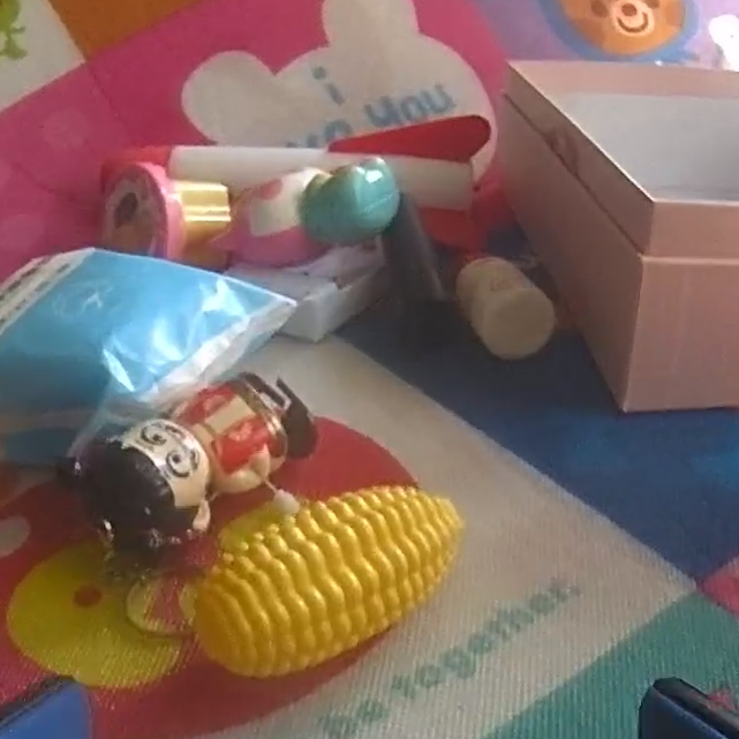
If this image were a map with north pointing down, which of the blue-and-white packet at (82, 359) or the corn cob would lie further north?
the corn cob
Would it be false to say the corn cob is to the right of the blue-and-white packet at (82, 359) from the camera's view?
no
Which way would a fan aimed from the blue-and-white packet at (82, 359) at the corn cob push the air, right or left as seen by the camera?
right
